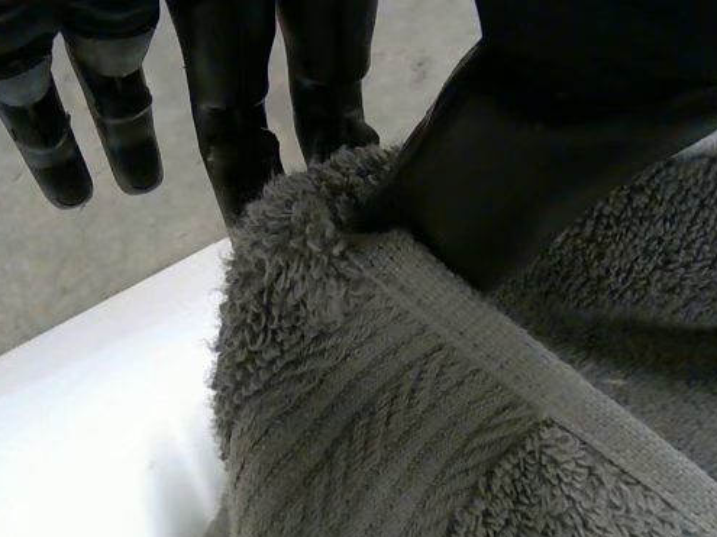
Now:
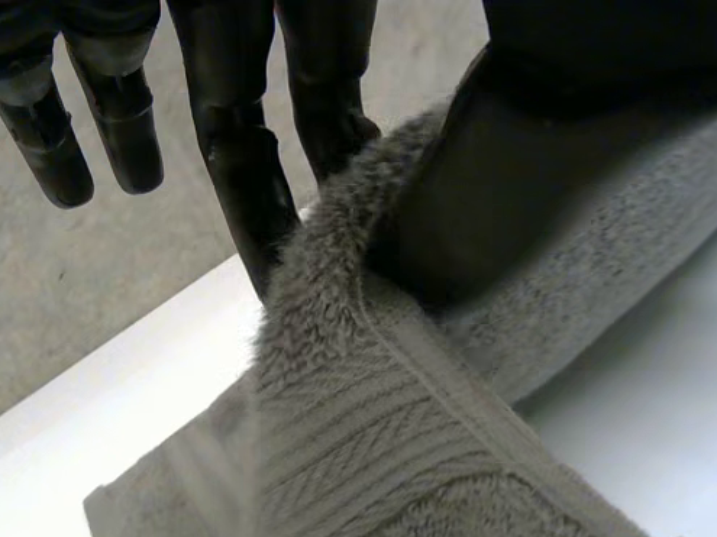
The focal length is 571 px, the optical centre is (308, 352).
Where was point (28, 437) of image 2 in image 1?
[19, 386]
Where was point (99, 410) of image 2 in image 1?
[102, 366]
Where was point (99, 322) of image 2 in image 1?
[123, 262]
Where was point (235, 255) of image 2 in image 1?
hidden
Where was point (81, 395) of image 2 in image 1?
[88, 345]
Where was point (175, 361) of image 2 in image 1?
[200, 319]
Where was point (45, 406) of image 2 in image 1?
[47, 351]
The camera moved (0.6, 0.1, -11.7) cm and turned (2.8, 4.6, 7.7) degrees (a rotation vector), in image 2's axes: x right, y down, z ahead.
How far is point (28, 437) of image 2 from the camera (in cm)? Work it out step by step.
Match in image 1: (19, 386)
Lens distortion: small
With the camera's turn undone = (19, 386) rotated by (-2.8, -4.6, -7.7) degrees = (-33, 460)
Disparity in x = -33 − 28 = -61 px
Pixels from centre = -33 − 308 = -341 px
Depth = (focal length × move right − pixels from centre × move ahead) ÷ disparity = (571 × 0.6 − (-341) × (-11.7)) ÷ (-61) = (342.6 − 3989.7) ÷ (-61) = -3647.1 ÷ (-61) = 59.8 cm
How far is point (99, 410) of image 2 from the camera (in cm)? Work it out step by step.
Match in image 1: (102, 366)
Lens distortion: small
With the camera's turn undone = (102, 366) rotated by (-2.8, -4.6, -7.7) degrees = (54, 427)
Disparity in x = 54 − 99 = -45 px
Pixels from centre = 54 − 308 = -254 px
Depth = (focal length × move right − pixels from centre × move ahead) ÷ disparity = (571 × 0.6 − (-254) × (-11.7)) ÷ (-45) = (342.6 − 2971.8) ÷ (-45) = -2629.2 ÷ (-45) = 58.4 cm
